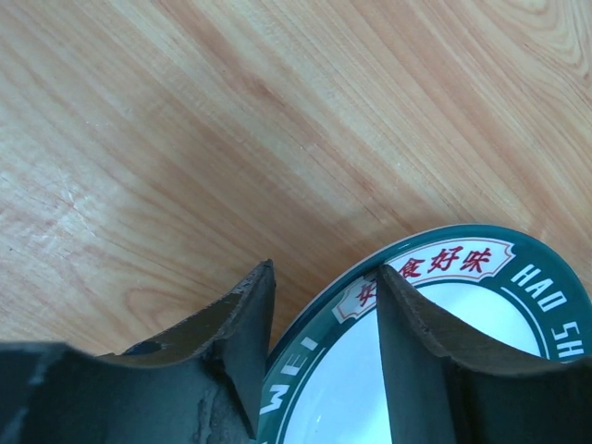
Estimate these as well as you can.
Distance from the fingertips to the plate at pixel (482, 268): 74 millimeters.
